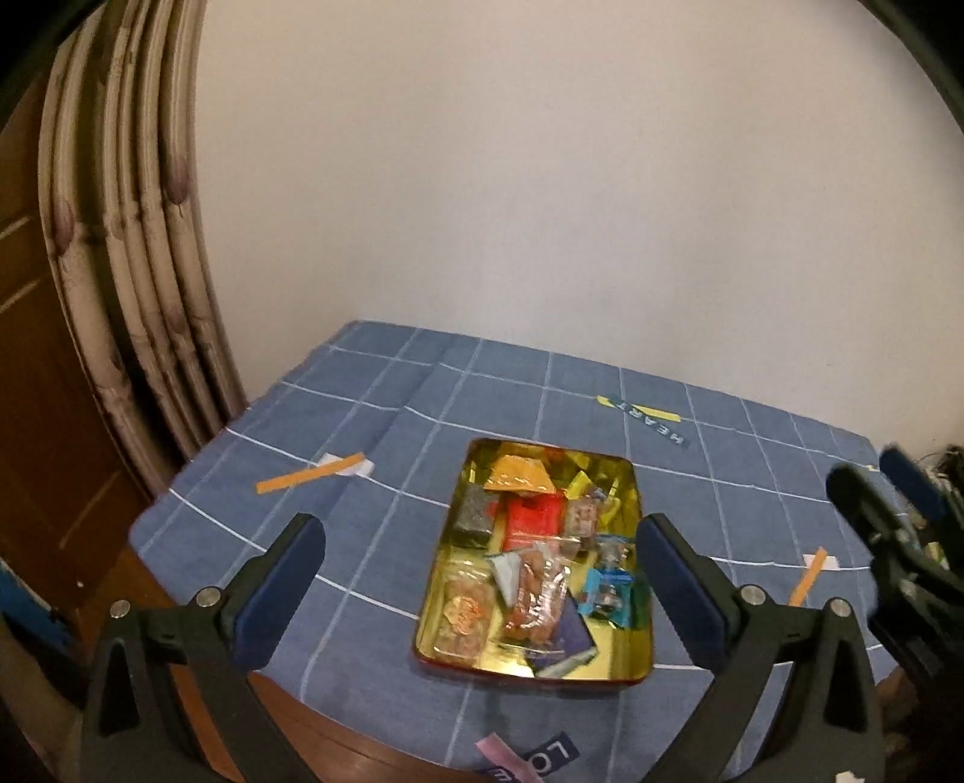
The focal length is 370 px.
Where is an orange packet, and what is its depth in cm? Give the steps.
Position in the image: (519, 473)
Endpoints: (519, 493), (522, 456)
Size in the image = sqrt((522 - 519)**2 + (493 - 456)**2) = 37 px
Physical size ~ 3.8 cm
Depth = focal length * physical size / size in the image = 370 * 3.8 / 37 = 38.0 cm
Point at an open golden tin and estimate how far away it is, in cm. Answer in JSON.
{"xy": [542, 562], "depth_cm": 27.6}
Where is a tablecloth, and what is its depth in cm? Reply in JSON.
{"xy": [723, 482], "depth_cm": 40.9}
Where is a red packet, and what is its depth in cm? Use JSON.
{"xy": [534, 518], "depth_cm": 34.9}
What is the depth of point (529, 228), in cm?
53.2
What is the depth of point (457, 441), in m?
0.456
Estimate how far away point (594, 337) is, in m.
0.607
